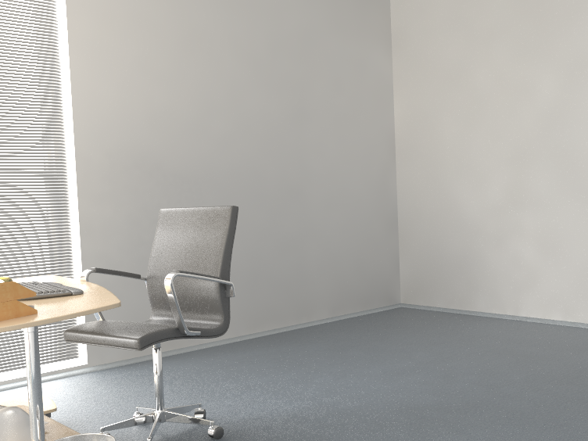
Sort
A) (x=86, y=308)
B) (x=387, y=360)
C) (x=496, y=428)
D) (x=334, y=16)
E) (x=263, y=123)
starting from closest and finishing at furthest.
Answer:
1. (x=86, y=308)
2. (x=496, y=428)
3. (x=387, y=360)
4. (x=263, y=123)
5. (x=334, y=16)

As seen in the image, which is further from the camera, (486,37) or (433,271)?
(433,271)

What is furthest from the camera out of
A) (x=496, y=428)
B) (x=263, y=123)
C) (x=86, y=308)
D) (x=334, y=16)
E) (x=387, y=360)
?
(x=334, y=16)

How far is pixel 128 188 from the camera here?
15.6 ft

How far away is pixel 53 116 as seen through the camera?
449 centimetres

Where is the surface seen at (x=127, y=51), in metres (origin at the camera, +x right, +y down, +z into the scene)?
(-1.12, -1.13, 4.75)

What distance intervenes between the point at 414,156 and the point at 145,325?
154 inches

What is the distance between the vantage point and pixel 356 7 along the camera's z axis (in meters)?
6.18

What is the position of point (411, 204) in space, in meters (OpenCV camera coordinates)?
(1.09, -0.15, 6.40)

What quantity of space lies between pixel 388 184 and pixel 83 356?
3169 mm

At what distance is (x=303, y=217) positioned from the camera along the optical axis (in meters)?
5.77

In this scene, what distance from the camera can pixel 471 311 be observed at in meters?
5.94

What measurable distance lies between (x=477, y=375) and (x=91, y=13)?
3321 millimetres

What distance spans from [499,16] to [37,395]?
474 centimetres

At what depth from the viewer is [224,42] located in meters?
5.27

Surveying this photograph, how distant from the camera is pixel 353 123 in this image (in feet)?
20.2

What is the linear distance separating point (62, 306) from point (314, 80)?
3864 millimetres

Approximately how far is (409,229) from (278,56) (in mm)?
2021

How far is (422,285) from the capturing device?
20.8 feet

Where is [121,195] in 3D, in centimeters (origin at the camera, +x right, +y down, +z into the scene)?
(-115, -17, 472)

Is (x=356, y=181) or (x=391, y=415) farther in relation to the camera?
(x=356, y=181)

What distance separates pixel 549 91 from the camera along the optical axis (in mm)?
5298

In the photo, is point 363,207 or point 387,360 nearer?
point 387,360
